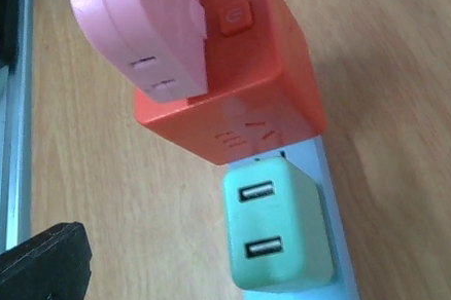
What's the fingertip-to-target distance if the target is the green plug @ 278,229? roughly 3 centimetres
